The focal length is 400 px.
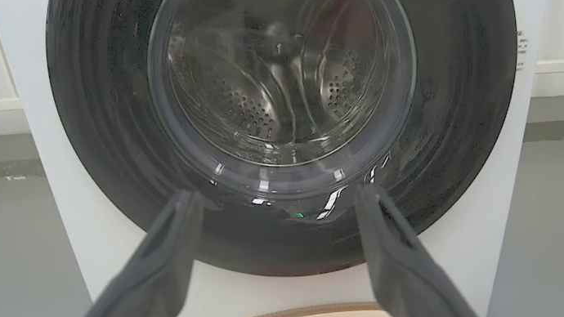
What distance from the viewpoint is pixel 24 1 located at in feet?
1.255

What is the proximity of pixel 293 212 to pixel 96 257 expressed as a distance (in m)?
0.268

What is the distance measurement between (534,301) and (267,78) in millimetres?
623

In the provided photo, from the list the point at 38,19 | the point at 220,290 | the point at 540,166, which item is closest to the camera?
the point at 38,19

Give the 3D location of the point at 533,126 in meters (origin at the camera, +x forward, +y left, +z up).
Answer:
(1.219, -0.789, 0.100)

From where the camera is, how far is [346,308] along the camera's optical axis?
0.557 meters

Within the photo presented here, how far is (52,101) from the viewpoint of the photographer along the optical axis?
429 millimetres

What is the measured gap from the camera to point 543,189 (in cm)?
101.0

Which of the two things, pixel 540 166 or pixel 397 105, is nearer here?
pixel 397 105

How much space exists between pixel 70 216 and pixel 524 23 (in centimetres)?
56.9

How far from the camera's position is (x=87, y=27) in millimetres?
375

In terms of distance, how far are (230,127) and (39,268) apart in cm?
67.9

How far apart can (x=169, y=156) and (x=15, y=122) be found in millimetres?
1195

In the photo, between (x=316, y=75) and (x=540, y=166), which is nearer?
(x=316, y=75)

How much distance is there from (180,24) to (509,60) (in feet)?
1.104

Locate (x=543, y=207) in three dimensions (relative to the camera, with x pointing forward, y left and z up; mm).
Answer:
(947, -630, -118)

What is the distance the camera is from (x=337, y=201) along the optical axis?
47.3 cm

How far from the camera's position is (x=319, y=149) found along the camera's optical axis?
1.635 ft

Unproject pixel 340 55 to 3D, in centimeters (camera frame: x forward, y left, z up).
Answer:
(44.3, -6.7, 11.6)

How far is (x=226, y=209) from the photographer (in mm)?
472

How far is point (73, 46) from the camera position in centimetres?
37.7

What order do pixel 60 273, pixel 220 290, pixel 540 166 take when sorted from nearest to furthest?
pixel 220 290
pixel 60 273
pixel 540 166

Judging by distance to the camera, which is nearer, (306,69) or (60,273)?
(306,69)
